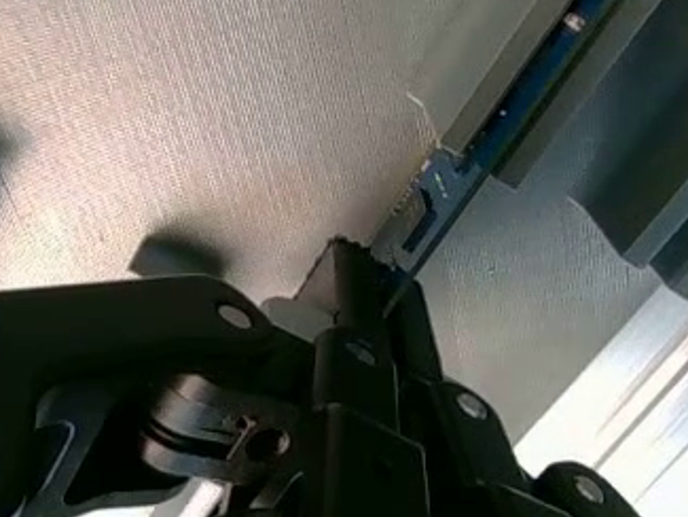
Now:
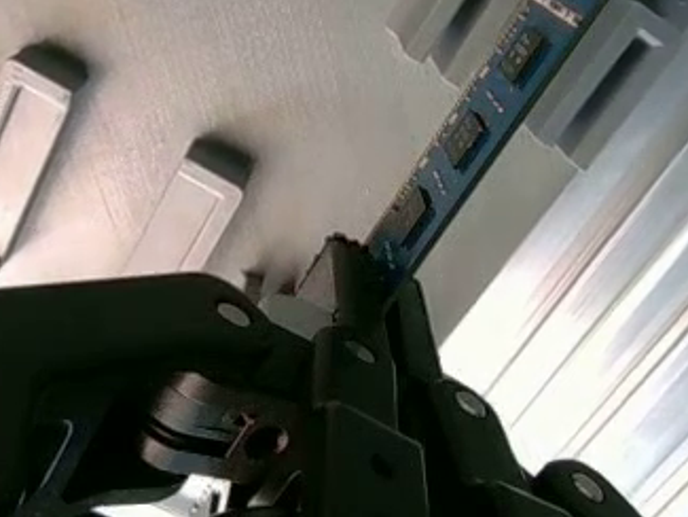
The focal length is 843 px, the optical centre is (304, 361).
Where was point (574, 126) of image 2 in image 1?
[677, 238]
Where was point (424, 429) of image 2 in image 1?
on the gripper
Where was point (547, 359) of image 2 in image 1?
hidden
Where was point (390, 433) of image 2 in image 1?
on the gripper
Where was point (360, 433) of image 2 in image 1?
on the gripper
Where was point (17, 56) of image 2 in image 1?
out of view
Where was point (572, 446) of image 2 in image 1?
out of view
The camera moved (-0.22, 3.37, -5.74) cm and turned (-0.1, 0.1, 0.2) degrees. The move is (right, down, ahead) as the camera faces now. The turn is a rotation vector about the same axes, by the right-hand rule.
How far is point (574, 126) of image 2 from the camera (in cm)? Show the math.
In image 1: (677, 238)
Lens distortion: small
Corrected for the turn = (677, 238) rotated by (0.1, -0.1, -0.2) degrees = (675, 235)
Disparity in y = 235 − 126 = 109 px
Pixels from centre = 235 − 361 = -126 px
Depth = (focal length × move down − pixels from centre × move ahead) / disparity = (843 × 3.37 − (-126) × (-5.74)) / 109 = (2840.91 − 723.24) / 109 = 2117.67 / 109 = 19.4 cm
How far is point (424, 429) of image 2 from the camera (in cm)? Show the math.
In image 1: it moves with the camera, so can't triangulate
Depth ≈ 12.5 cm
